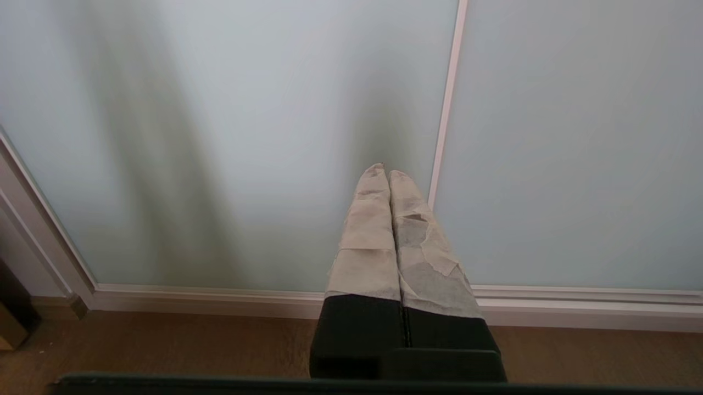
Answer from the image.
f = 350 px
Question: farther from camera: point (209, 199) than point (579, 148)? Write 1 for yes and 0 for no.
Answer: 1

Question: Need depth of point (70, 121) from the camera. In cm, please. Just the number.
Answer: 64.4

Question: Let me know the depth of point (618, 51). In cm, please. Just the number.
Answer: 54.1

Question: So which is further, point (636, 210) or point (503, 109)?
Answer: point (636, 210)

